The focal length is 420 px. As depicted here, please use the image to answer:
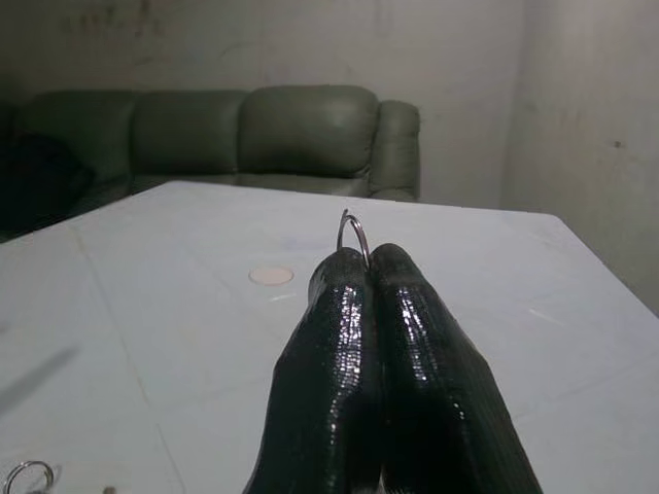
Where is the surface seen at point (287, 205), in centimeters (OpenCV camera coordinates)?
(-8.3, -6.6, 81.8)

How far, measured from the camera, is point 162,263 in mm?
490

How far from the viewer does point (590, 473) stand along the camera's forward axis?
0.755 ft

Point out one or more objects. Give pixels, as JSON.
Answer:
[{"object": "thin wire hook", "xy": [353, 234]}]

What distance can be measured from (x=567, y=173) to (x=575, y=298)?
65.4cm

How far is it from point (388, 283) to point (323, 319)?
0.016 meters

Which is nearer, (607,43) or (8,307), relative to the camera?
(8,307)

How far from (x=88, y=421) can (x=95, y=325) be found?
121mm

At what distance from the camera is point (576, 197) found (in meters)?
0.910

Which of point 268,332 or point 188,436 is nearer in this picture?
point 188,436

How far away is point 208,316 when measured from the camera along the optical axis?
1.258 ft

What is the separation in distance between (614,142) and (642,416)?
686mm

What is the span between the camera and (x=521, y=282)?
458 millimetres

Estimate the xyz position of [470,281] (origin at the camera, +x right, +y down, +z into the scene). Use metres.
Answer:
(0.153, 0.047, 0.458)

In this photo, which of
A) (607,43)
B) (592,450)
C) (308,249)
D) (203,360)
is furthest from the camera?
(607,43)

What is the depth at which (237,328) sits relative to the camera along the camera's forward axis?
364 millimetres

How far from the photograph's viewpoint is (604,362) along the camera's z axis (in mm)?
326

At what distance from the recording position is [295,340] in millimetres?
68
